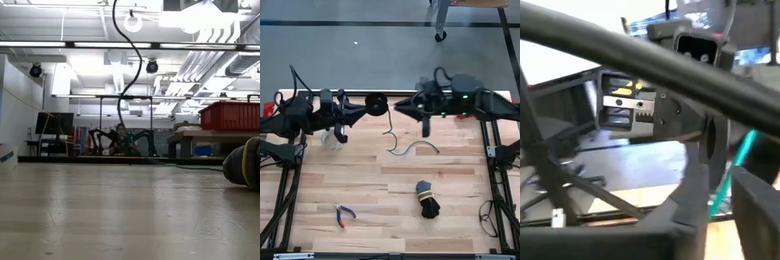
The actual distance between the surface at (521, 118) and the surface at (601, 147) is close to 2.6 m.
The distance between the lens and the surface at (601, 147) is 3.1 m.
The distance from the camera to the surface at (544, 79) is 2.7 m.
